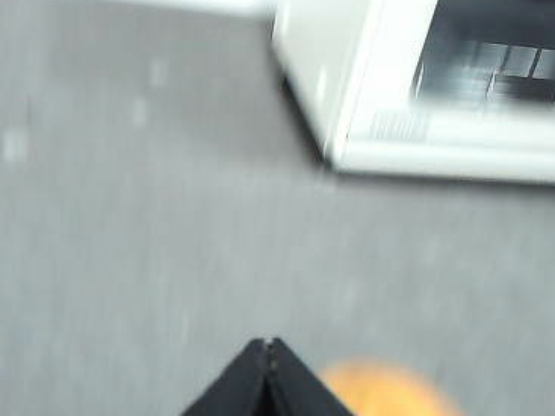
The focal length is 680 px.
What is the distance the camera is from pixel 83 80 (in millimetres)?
560

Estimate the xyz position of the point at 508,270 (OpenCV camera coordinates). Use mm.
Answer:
(147, 40, 439)

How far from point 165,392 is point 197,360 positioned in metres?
0.024

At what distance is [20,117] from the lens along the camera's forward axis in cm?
49.1

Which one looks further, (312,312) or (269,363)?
(312,312)

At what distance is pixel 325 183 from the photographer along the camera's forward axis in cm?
48.8

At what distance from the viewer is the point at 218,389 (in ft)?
0.349

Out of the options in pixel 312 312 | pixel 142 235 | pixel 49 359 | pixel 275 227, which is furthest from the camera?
pixel 275 227

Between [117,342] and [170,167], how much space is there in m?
0.172

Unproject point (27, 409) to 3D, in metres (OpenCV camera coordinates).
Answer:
(-0.105, 0.085, 0.286)

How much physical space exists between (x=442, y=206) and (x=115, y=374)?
0.898 ft

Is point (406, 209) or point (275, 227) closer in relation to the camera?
point (275, 227)

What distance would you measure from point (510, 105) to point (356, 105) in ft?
0.352

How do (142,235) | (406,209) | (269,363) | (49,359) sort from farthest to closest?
1. (406,209)
2. (142,235)
3. (49,359)
4. (269,363)

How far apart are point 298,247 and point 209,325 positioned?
0.093m

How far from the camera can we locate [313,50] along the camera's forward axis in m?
0.493

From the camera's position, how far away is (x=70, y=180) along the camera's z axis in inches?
17.12

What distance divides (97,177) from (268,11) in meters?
0.405

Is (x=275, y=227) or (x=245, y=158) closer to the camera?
(x=275, y=227)

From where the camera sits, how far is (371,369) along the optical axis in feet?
1.119

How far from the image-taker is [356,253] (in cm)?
42.5

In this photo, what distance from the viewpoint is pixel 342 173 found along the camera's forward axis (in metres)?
0.505

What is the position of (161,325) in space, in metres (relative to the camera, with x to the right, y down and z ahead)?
(-0.058, 0.059, 0.341)
